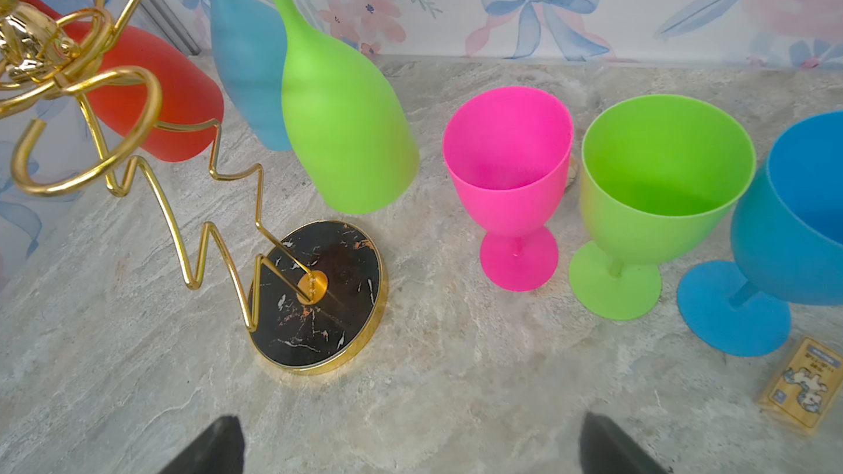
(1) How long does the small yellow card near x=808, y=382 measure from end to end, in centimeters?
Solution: 6.0 cm
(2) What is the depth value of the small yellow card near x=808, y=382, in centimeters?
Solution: 27.1 cm
